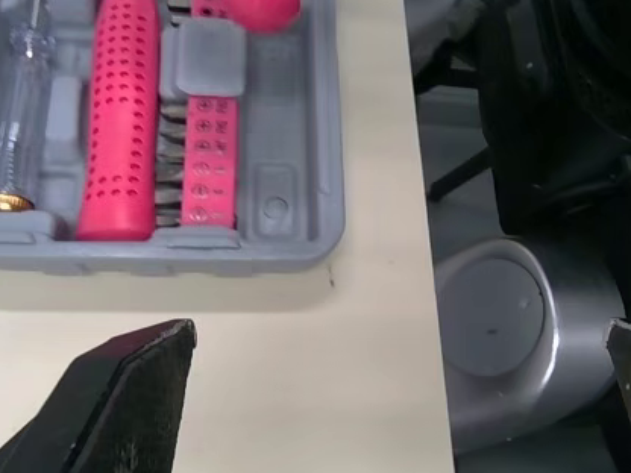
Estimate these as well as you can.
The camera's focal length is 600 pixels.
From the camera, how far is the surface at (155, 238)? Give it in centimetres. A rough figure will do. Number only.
18
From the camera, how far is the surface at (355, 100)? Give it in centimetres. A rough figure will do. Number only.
22
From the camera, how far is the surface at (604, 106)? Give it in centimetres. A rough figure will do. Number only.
25
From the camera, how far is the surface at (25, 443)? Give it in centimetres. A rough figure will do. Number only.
6
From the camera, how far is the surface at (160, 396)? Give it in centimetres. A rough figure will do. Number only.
8
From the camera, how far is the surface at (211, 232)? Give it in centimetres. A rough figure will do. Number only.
18
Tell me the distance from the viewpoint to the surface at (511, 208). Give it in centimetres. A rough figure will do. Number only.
31
